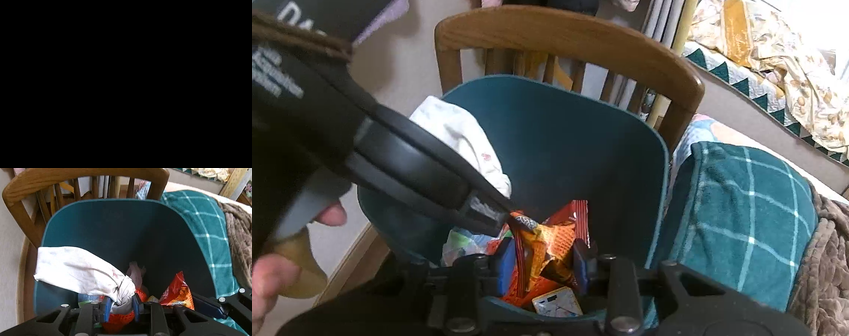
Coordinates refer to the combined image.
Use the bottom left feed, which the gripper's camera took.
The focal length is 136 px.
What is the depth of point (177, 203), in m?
0.46
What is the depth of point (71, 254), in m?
0.13
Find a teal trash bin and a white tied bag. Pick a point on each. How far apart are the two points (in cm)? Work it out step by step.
Teal trash bin: pixel (104, 219), depth ≈ 25.0 cm
White tied bag: pixel (79, 273), depth ≈ 13.5 cm
Offset across the image ≈ 9.6 cm
Depth offset = 25.0 - 13.5 = 11.5 cm
Straight-line distance = √(offset across the image² + depth offset²) = √(9.6² + 11.5²) = 15.0 cm
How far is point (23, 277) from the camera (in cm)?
84.5
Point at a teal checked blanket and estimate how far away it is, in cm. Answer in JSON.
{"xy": [204, 219], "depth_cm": 41.3}
